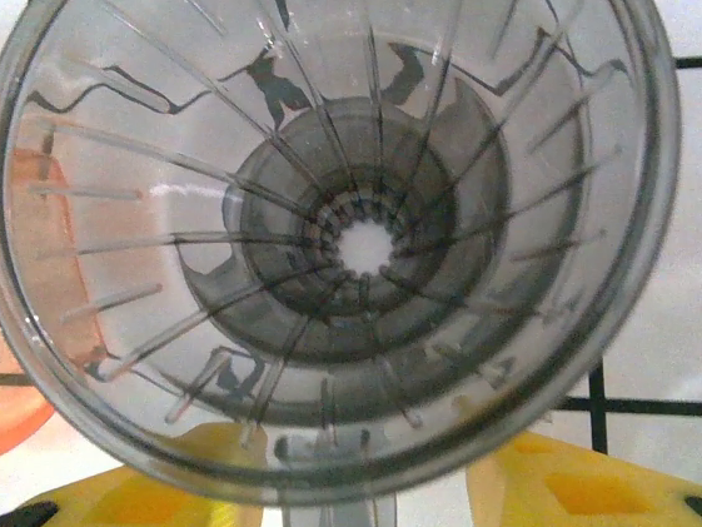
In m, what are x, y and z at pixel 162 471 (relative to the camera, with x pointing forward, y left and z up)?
(0.064, 0.024, -0.027)

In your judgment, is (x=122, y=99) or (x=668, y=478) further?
(x=122, y=99)

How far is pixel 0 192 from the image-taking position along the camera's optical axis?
7.7 cm

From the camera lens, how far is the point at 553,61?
0.271ft

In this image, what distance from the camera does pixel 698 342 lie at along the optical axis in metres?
0.131

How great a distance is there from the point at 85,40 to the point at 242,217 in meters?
0.049

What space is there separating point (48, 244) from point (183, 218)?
1.18 inches

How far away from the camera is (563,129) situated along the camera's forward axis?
0.083m

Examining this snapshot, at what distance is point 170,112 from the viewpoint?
0.102 metres

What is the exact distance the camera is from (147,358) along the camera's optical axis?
0.272ft

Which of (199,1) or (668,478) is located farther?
(199,1)

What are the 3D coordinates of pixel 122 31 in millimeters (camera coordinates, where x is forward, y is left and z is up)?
(89, 41, 42)

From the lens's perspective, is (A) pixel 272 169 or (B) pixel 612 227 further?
(A) pixel 272 169

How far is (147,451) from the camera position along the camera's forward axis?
2.56 inches

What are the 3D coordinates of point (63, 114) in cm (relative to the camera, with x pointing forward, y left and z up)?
(8.6, 5.0, 2.6)

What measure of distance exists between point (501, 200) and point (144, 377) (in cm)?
7.4

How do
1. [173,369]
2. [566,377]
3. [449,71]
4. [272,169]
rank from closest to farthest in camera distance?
[566,377] → [173,369] → [449,71] → [272,169]

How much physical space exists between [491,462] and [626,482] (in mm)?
18

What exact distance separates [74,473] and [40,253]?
0.106 metres

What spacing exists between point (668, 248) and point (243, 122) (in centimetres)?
12.0

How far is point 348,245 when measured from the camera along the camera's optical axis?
0.487 ft

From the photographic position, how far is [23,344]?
0.071 m

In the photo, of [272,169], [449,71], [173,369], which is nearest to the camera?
[173,369]
